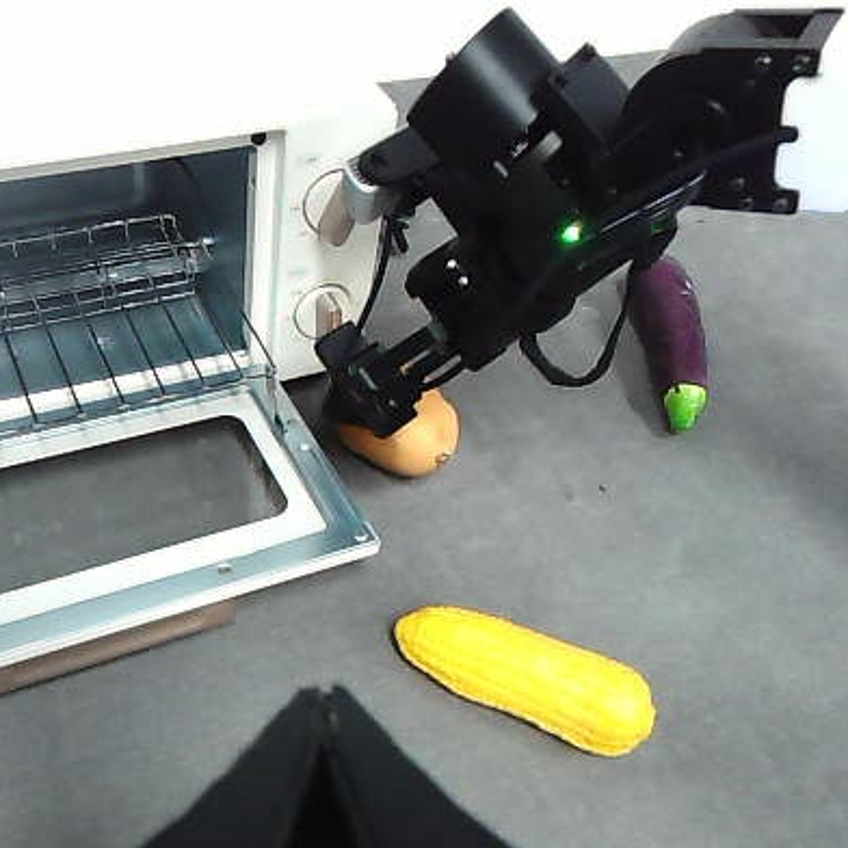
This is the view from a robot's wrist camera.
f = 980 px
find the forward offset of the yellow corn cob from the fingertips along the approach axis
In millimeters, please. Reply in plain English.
Estimated 316 mm.

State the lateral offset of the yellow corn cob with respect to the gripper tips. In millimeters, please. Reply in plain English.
From here, 124 mm to the right.

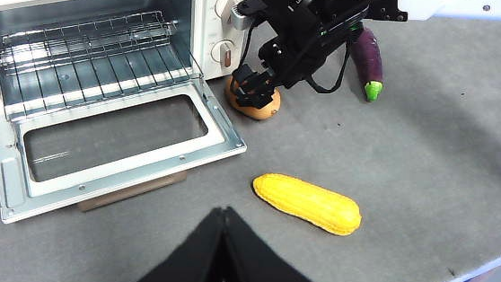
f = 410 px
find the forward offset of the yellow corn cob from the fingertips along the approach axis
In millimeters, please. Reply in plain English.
Estimated 314 mm.

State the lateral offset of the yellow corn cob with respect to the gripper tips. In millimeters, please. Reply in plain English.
From here, 128 mm to the right.

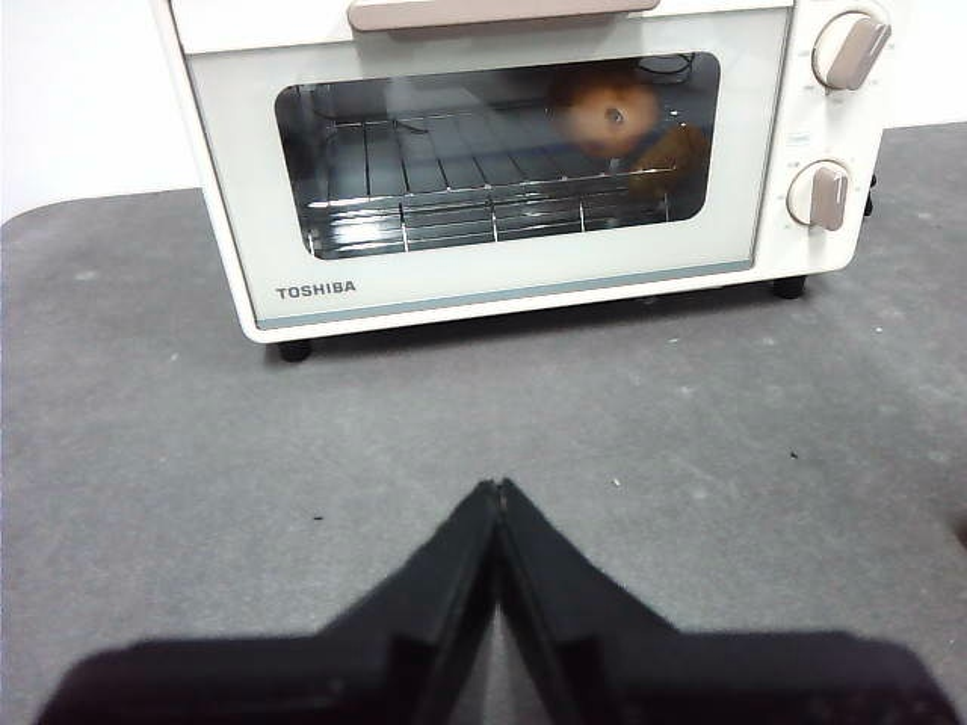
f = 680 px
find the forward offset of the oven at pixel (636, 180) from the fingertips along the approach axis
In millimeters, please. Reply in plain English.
Estimated 275 mm.

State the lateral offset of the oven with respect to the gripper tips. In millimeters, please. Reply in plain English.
From here, 75 mm to the right.

